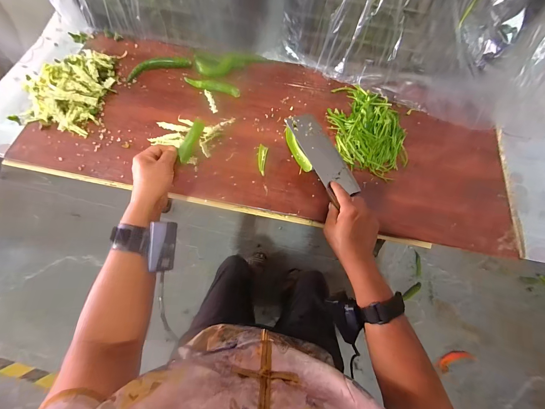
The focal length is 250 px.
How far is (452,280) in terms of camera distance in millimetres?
1056

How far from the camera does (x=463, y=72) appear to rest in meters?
0.493

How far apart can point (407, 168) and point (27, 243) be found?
1.509m

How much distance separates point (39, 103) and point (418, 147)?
79.3 centimetres

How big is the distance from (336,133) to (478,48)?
0.915ft

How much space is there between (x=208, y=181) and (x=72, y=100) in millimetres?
339

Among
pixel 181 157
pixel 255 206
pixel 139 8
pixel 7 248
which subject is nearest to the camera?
pixel 181 157

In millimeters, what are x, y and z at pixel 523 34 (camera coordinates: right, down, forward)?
(406, -276, 409)

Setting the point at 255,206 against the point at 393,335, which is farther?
the point at 255,206

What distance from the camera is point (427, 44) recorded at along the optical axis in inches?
20.35

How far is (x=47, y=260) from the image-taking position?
45.20 inches

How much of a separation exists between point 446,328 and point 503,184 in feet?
2.687

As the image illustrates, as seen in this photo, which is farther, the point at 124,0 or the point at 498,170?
the point at 124,0

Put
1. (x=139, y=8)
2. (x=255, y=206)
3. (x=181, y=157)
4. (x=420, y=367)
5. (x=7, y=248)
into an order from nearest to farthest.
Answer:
(x=420, y=367), (x=181, y=157), (x=255, y=206), (x=139, y=8), (x=7, y=248)

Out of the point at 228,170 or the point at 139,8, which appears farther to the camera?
the point at 139,8

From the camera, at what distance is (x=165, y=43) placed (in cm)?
62.9

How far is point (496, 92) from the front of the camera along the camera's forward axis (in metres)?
0.475

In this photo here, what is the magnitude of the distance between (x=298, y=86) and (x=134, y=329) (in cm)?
56.8

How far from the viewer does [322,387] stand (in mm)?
306

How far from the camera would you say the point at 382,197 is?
495 mm

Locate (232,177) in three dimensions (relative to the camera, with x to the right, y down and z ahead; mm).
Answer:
(-78, -54, 495)

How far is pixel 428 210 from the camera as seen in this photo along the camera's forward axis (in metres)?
0.483

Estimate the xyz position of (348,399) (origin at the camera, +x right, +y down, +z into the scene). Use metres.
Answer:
(0.085, 0.218, 0.283)
